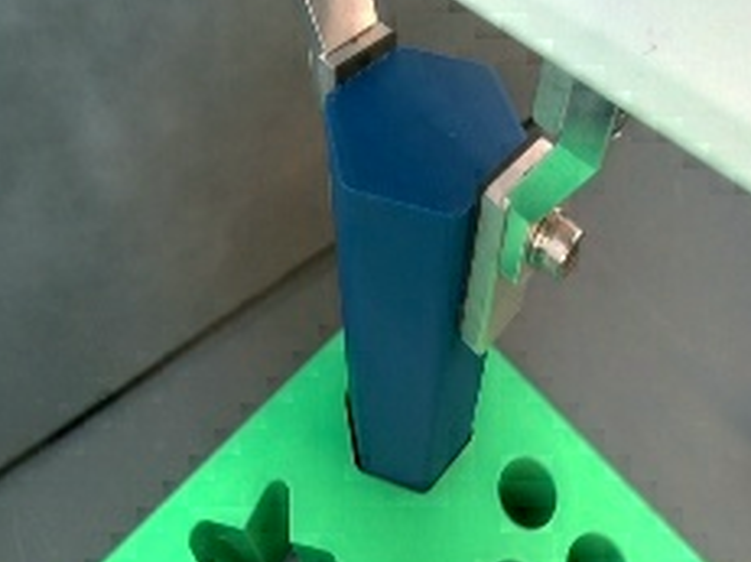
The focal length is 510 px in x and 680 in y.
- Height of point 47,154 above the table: 81 mm
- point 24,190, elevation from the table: 75 mm
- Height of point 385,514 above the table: 50 mm
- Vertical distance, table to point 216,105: 71 mm
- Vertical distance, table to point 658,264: 0 mm
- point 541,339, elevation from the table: 0 mm
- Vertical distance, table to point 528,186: 160 mm
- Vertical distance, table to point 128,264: 42 mm
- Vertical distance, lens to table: 233 mm
